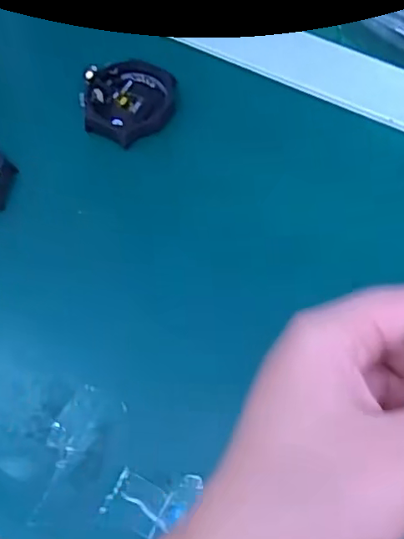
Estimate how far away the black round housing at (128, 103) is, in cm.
31.7
